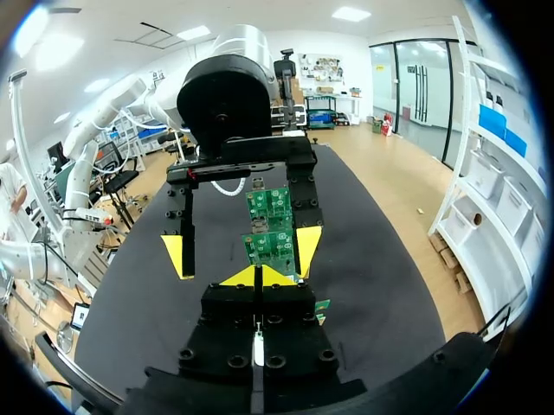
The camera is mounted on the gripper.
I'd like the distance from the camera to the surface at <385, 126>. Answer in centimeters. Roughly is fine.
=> Roughly 304 centimeters.
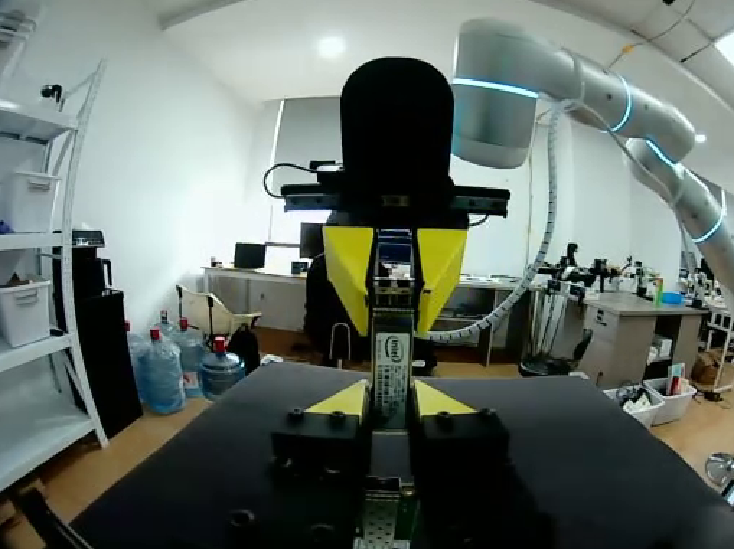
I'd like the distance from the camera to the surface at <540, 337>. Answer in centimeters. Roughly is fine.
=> Roughly 221 centimeters.
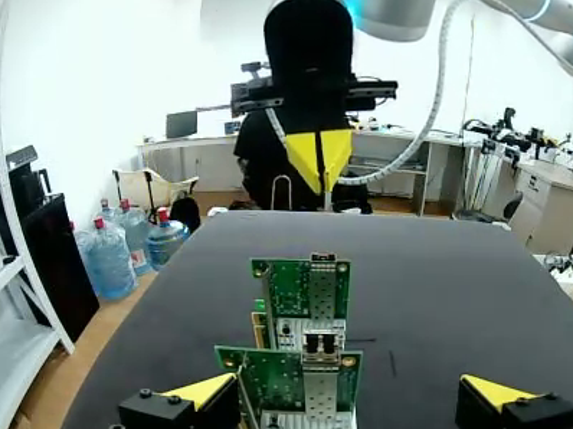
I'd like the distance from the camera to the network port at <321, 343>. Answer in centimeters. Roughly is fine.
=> Roughly 11 centimeters.
